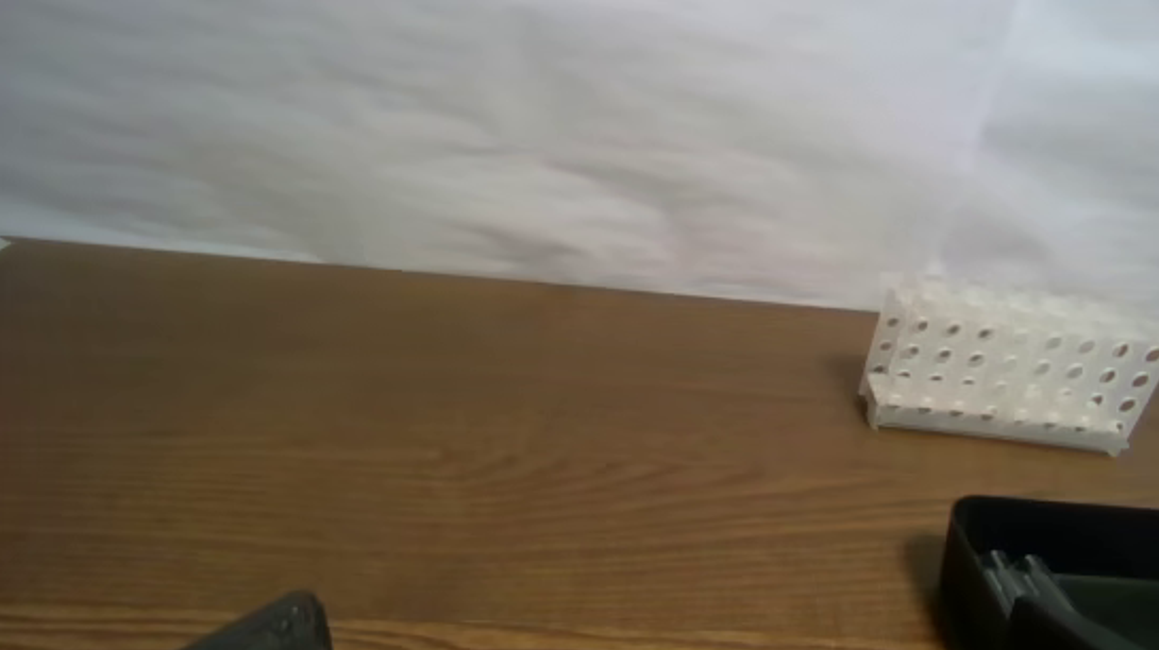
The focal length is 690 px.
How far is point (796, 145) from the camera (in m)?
0.58
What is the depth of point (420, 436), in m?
0.41
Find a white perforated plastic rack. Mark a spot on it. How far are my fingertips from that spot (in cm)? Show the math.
Where the fingertips would meet: at (662, 636), depth ~ 9.7 cm
White perforated plastic rack: at (1006, 366), depth ~ 47.2 cm
Forward = object depth - fingertip depth = 47.2 - 9.7 = 37.5 cm
Right of the fingertips ~ 23.7 cm
Down from the fingertips ~ -4.7 cm
Total distance = sqrt(forward**2 + right**2 + down**2) = sqrt(37.5**2 + 23.7**2 + (-4.7)**2) = 44.6 cm
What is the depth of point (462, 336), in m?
0.53
